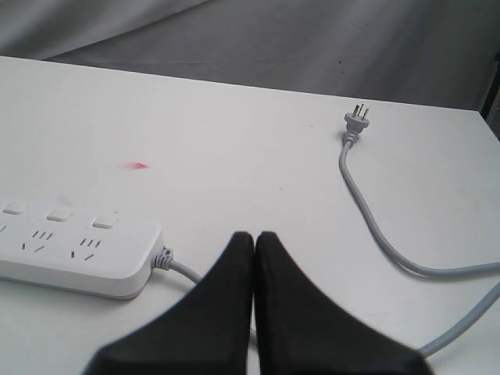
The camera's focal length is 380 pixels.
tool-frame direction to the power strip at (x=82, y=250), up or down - Down
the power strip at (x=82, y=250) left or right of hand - Left
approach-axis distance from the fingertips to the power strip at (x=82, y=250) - 161 mm
